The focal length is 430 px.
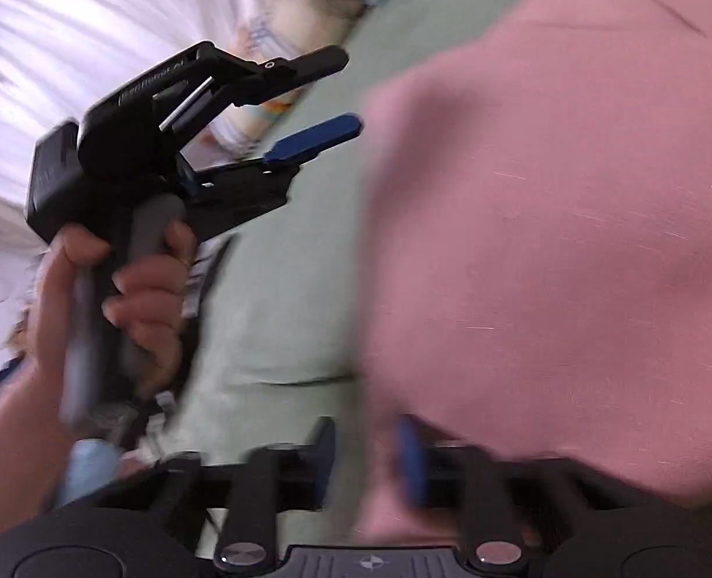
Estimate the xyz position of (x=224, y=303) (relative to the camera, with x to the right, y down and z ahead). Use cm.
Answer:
(-22.3, 2.2, 71.0)

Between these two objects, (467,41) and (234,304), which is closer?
(467,41)

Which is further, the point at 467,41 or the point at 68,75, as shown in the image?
the point at 68,75

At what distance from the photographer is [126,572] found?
45 mm

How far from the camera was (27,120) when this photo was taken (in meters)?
1.886

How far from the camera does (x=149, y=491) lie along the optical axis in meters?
0.070

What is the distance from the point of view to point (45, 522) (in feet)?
0.168

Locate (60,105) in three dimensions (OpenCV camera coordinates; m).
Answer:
(-1.659, -1.070, 1.860)

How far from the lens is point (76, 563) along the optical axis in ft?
0.145

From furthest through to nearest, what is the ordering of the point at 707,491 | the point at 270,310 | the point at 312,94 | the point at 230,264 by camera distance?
the point at 312,94 > the point at 230,264 > the point at 270,310 > the point at 707,491

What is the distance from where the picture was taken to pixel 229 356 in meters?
0.541

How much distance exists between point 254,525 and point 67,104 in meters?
2.641

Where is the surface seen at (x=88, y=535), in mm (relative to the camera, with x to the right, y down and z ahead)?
(-44, 38, 51)

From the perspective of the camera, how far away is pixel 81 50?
1621 mm

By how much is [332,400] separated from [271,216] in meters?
0.478

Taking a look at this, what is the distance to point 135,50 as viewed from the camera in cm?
163.3

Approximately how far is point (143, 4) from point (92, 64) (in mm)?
479

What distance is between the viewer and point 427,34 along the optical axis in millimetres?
509

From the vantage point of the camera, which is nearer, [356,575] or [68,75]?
[356,575]

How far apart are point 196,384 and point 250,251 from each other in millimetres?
235

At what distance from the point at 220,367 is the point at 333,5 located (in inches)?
44.53

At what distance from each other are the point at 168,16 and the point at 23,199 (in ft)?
5.624

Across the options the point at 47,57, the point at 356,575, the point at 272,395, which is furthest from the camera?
the point at 47,57
